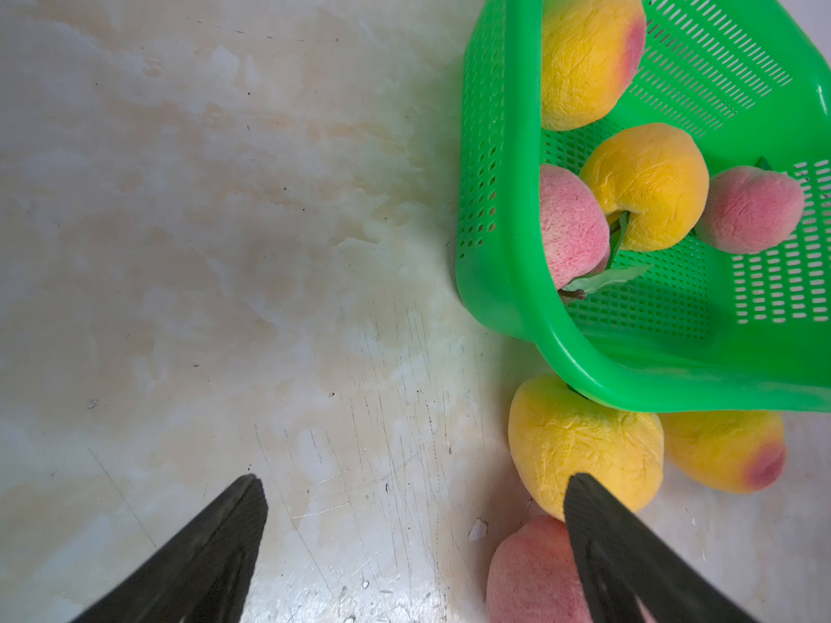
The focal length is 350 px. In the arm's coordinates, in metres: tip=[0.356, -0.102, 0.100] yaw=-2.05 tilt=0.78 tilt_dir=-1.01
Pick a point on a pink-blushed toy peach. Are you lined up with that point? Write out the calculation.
Pink-blushed toy peach: pixel (754, 208)
Spot straight below the gripper: (332, 440)
Gap right in the picture ≈ 0.322 m
Gap up in the picture ≈ 0.149 m
Picture right, in the arm's axes = (cos(yaw), sin(yaw)) = (cos(-2.05), sin(-2.05)) = (-0.461, -0.887)
Picture up, in the arm's axes = (-sin(yaw), cos(yaw)) = (0.887, -0.461)
Move = gap right * picture right + gap up * picture up = 0.322 * (-0.461, -0.887) + 0.149 * (0.887, -0.461) = (-0.016, -0.354) m
New position = tip + move = (0.356, -0.102) + (-0.016, -0.354) = (0.340, -0.456) m
Distance to move = sqrt((-0.016)^2 + (-0.354)^2) = 0.354 m
Lined up (within 0.02 m)? 0.354 >= 0.02, so no
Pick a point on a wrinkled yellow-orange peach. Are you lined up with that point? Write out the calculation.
Wrinkled yellow-orange peach: pixel (643, 174)
Spot straight below the gripper: (332, 440)
Gap right in the picture ≈ 0.167 m
Gap up in the picture ≈ 0.140 m
Picture right, in the arm's axes = (cos(yaw), sin(yaw)) = (cos(-2.05), sin(-2.05)) = (-0.461, -0.887)
Picture up, in the arm's axes = (-sin(yaw), cos(yaw)) = (0.887, -0.461)
Move = gap right * picture right + gap up * picture up = 0.167 * (-0.461, -0.887) + 0.140 * (0.887, -0.461) = (0.047, -0.213) m
New position = tip + move = (0.356, -0.102) + (0.047, -0.213) = (0.403, -0.315) m
Distance to move = sqrt(0.047^2 + (-0.213)^2) = 0.218 m
Lined up (within 0.02 m)? 0.218 >= 0.02, so no
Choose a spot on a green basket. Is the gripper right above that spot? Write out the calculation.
Green basket: pixel (726, 332)
Spot straight below the gripper: (332, 440)
Gap right in the picture ≈ 0.373 m
Gap up in the picture ≈ 0.062 m
Picture right, in the arm's axes = (cos(yaw), sin(yaw)) = (cos(-2.05), sin(-2.05)) = (-0.461, -0.887)
Picture up, in the arm's axes = (-sin(yaw), cos(yaw)) = (0.887, -0.461)
Move = gap right * picture right + gap up * picture up = 0.373 * (-0.461, -0.887) + 0.062 * (0.887, -0.461) = (-0.117, -0.359) m
New position = tip + move = (0.356, -0.102) + (-0.117, -0.359) = (0.239, -0.461) m
Distance to move = sqrt((-0.117)^2 + (-0.359)^2) = 0.378 m
Lined up (within 0.02 m)? 0.378 >= 0.02, so no
